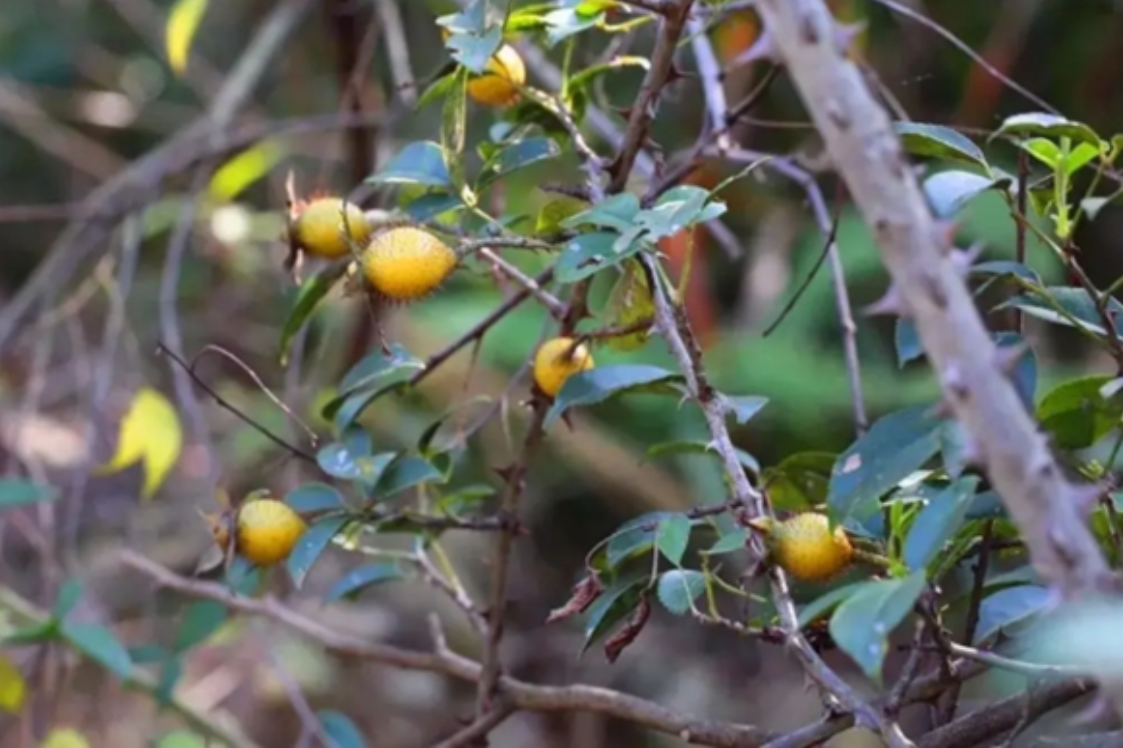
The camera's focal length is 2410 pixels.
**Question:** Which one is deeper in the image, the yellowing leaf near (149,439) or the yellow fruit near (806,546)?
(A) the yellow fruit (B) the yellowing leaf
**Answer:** (B)

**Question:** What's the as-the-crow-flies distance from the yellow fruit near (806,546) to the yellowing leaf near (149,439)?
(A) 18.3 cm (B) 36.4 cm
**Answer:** (B)

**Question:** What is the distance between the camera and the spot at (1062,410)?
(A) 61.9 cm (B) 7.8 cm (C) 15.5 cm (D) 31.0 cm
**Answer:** (A)

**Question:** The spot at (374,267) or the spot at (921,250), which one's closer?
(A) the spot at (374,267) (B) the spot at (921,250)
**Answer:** (B)

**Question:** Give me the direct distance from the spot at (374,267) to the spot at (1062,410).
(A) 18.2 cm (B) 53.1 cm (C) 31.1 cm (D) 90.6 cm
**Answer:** (A)

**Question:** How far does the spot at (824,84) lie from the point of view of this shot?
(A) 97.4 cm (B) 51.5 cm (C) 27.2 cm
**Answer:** (B)

